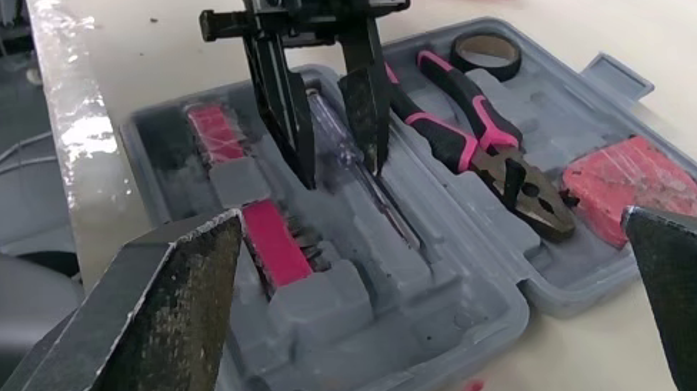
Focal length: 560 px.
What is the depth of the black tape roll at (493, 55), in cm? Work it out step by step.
True size ≈ 4.2 cm
Endpoints: (453, 45), (520, 63)
Size in pixels = √((520 - 453)² + (63 - 45)²) = 69 px
Distance = focal length · true size / size in pixels = 560 · 4.2 / 69 = 34.1 cm
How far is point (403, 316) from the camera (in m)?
0.226
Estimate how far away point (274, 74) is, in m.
0.243
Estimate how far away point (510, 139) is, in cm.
28.1
